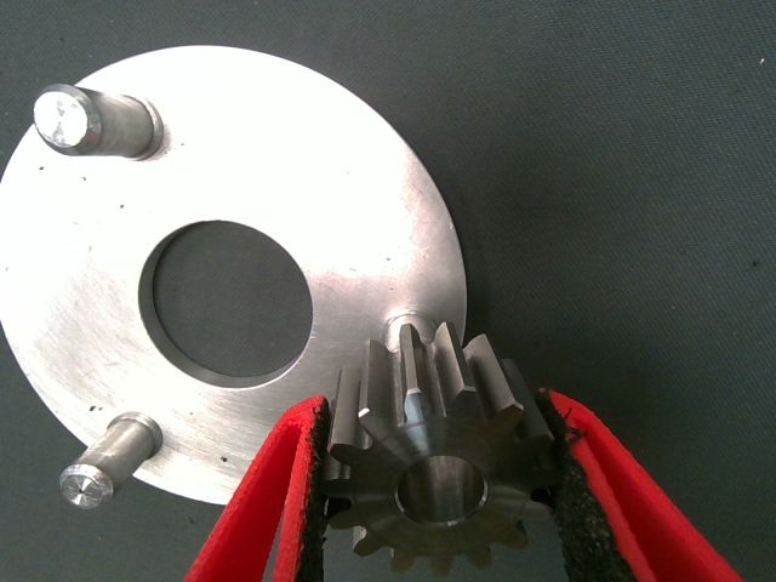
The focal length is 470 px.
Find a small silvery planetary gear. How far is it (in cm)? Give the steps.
Pixel: (440, 439)
Endpoints: (330, 440), (551, 457)
Span in pixels = sqrt((551 - 330)^2 + (457 - 440)^2) = 222 px
Real span: about 3.8 cm
Depth = focal length * real span / span in pixels = 470 * 3.8 / 222 = 8.0 cm
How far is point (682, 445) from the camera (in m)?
0.151
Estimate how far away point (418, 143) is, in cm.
12.4
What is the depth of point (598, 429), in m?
0.076
